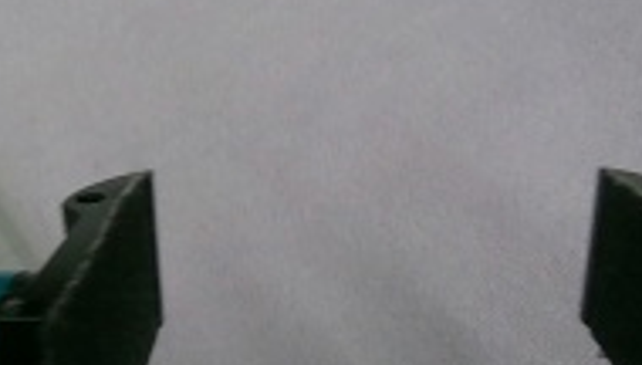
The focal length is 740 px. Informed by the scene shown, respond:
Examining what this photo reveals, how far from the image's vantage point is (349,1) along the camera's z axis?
209 mm

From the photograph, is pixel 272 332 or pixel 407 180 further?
pixel 407 180

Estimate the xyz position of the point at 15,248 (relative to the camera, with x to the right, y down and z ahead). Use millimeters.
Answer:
(-71, 15, 168)

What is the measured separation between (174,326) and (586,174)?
0.100 metres

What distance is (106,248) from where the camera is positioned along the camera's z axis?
82mm

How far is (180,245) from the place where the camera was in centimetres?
16.5

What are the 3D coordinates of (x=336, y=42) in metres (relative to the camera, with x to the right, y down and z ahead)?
(0.004, -0.038, 0.200)

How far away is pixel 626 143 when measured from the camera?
0.581ft

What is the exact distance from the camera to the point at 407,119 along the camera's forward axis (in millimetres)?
184

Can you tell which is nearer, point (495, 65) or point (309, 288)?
point (309, 288)

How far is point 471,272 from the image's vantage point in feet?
0.523

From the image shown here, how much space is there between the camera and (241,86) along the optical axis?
0.631 feet

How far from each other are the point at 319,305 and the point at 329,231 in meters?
0.018

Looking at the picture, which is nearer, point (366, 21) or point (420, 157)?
point (420, 157)

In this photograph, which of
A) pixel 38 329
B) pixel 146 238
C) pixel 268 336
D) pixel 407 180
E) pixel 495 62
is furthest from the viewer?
pixel 495 62

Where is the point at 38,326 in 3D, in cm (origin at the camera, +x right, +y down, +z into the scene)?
(-2.6, 1.3, 6.6)

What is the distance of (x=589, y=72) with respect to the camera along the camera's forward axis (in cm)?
19.0

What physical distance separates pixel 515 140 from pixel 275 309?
7.1 cm

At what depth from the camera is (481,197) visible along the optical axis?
0.557 ft

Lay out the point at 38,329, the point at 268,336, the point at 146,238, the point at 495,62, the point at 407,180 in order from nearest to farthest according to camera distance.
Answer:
the point at 38,329
the point at 146,238
the point at 268,336
the point at 407,180
the point at 495,62

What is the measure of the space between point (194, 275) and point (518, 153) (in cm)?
8.1

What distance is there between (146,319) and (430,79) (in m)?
0.119

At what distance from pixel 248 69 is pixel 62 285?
0.130 metres
